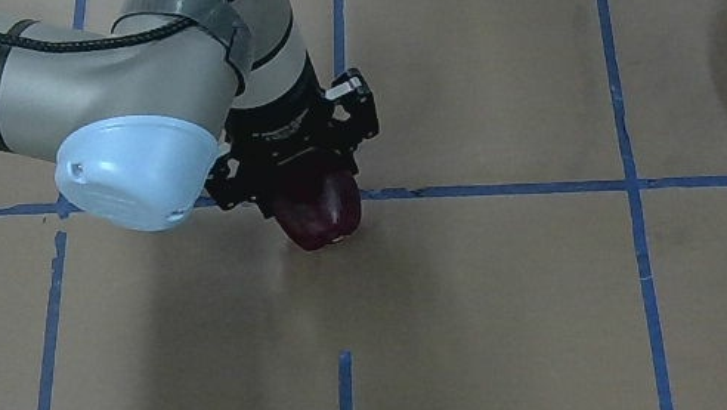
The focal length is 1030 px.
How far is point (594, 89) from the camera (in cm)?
91.1
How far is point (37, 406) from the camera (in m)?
0.82
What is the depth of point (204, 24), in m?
0.55
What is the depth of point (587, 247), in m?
0.85
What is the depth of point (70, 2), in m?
0.98
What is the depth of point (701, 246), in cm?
84.9
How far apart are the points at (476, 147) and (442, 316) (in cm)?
15.9
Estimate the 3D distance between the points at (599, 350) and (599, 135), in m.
0.20
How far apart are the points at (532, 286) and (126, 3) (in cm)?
43.1
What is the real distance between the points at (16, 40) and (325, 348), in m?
0.39
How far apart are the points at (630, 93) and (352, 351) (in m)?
0.34
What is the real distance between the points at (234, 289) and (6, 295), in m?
0.19
